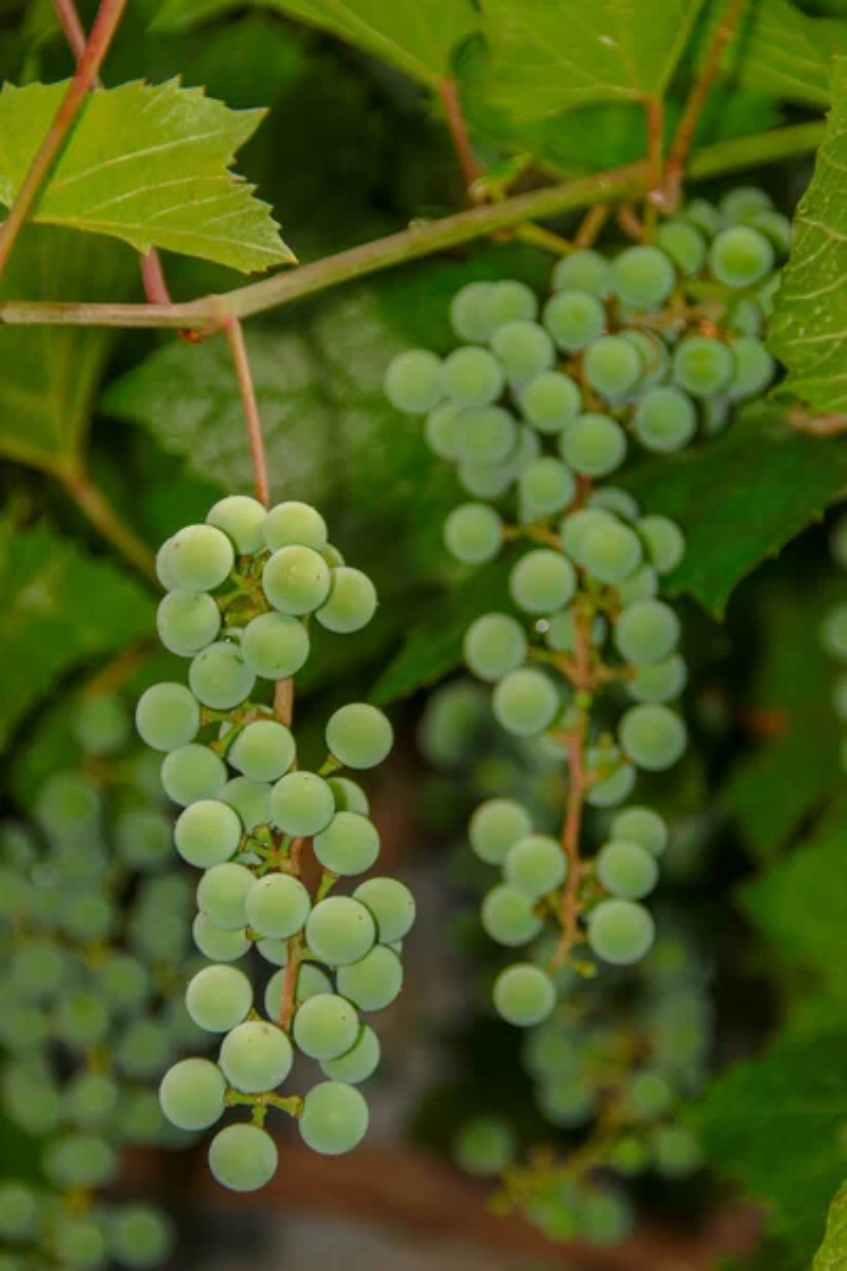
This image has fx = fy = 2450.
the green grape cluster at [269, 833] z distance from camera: 38 centimeters.
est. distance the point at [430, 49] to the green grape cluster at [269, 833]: 19 centimeters.
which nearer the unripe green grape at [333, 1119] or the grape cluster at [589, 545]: The unripe green grape.
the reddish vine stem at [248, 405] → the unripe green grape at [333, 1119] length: 11 centimeters.
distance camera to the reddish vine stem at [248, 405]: 39 centimeters.
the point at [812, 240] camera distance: 41 centimeters.
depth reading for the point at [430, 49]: 50 centimeters.
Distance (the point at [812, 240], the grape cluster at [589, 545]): 8 centimeters.
